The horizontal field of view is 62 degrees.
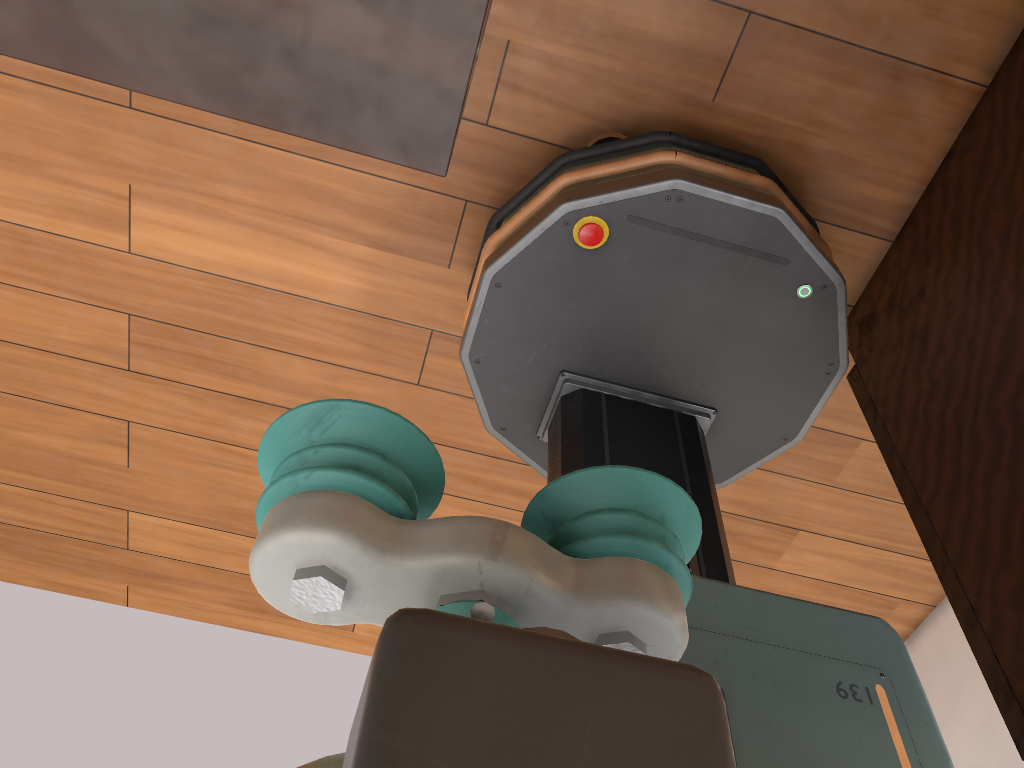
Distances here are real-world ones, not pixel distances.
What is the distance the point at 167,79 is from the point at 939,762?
0.73m

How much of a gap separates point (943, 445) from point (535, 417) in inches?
22.40

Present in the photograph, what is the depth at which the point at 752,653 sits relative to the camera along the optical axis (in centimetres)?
68.4

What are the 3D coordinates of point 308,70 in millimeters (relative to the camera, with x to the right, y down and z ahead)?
(-121, -186, 507)

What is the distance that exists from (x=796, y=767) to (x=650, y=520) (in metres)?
0.56

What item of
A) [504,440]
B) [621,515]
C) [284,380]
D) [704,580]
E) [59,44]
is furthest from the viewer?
[284,380]

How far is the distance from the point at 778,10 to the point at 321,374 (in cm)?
97.8

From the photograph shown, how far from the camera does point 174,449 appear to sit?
68.27 inches

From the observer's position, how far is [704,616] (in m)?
0.70

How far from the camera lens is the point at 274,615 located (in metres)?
2.04

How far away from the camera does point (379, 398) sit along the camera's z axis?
163.2cm

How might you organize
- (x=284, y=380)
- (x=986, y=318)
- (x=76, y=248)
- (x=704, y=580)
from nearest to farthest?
(x=704, y=580) → (x=986, y=318) → (x=76, y=248) → (x=284, y=380)

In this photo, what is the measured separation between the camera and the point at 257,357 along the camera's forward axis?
158.7cm

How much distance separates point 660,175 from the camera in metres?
1.09

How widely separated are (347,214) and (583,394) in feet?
1.65

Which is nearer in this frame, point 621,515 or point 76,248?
point 621,515

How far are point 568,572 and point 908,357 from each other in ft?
4.18

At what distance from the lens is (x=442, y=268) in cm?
145.8

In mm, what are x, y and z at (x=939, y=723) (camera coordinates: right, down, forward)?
(910, 723, 1816)

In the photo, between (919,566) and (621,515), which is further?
(919,566)

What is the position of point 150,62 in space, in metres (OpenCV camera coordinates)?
(-0.215, -0.191, 0.508)

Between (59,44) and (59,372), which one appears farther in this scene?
(59,372)

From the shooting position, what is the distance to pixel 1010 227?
3.651 ft
